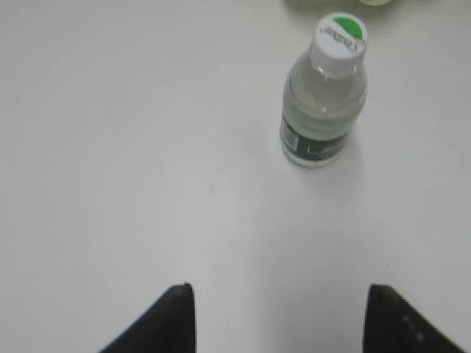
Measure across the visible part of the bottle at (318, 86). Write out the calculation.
Physical span ≈ 5.6 cm
Edges: (290, 73), (362, 107)
Apparent span = √((362 − 290)² + (107 − 73)²) = 80 px
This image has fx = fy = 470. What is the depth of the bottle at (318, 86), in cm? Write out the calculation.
Depth = focal length × physical span / apparent span = 470 × 5.6 / 80 = 32.9 cm
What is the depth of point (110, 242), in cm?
41.1
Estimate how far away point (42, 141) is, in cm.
43.2
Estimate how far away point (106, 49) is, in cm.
45.4
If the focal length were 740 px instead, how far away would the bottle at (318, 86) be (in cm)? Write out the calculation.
Depth = focal length × physical span / apparent span = 740 × 5.6 / 80 = 51.8 cm
